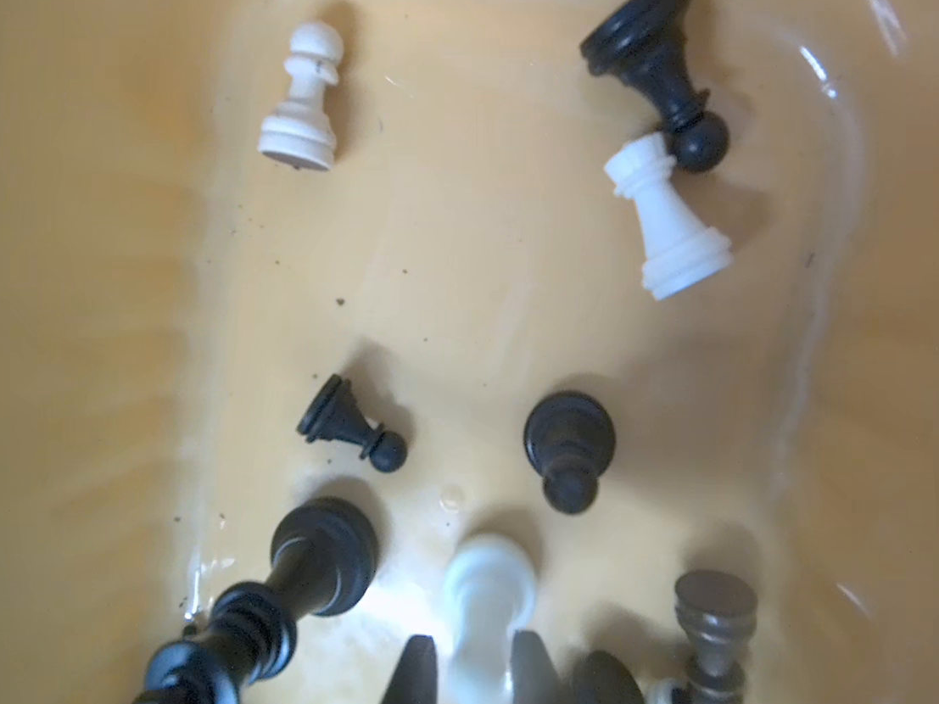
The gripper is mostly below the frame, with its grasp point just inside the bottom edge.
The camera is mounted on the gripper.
TCP lateral offset to the black pawn at pixel column 334, row 418	0.027 m to the left.
up/down move to align with the black pawn at pixel column 334, row 418 (tool frame)	0.019 m up.
